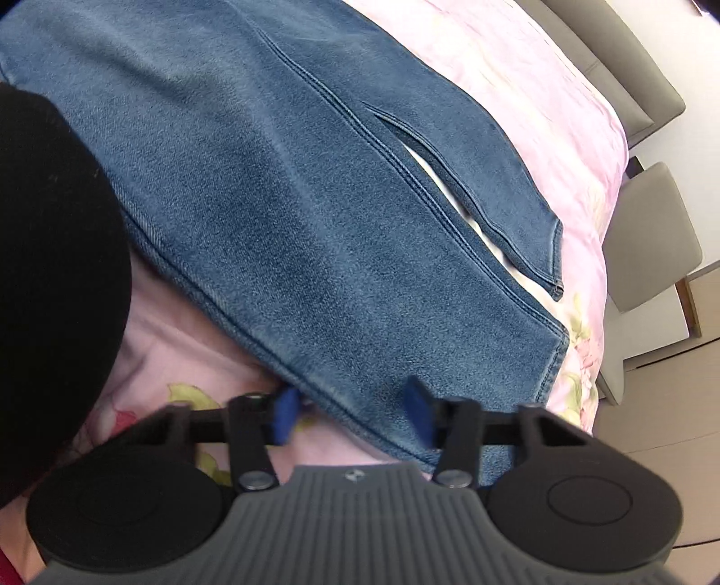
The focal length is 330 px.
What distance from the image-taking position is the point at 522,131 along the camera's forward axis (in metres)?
0.413

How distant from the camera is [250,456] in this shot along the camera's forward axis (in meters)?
0.065

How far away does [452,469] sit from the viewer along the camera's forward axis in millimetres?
61

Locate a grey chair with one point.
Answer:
(648,234)

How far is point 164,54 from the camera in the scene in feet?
0.550

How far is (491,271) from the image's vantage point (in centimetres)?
25.7

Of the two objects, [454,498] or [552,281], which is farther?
[552,281]

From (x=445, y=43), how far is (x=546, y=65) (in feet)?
1.356

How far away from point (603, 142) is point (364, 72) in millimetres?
728

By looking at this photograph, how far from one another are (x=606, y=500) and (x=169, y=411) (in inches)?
4.31

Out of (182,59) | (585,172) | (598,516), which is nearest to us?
(598,516)

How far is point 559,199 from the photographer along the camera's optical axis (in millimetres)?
399

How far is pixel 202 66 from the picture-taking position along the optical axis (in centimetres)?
17.6

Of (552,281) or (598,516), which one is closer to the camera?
(598,516)

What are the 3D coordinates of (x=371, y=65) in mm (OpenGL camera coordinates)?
(13, 258, -298)

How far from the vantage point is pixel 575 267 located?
0.354 metres

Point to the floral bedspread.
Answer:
[189,356]

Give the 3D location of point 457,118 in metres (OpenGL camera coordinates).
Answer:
(0.115, 0.216, -0.338)

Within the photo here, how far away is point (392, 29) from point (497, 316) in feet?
1.421
